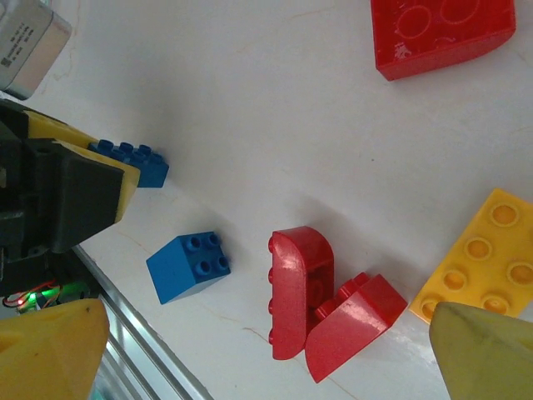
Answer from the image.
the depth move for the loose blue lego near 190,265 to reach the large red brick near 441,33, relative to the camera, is closer
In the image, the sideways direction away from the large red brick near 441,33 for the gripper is left.
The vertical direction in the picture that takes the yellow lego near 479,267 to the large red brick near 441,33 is up.
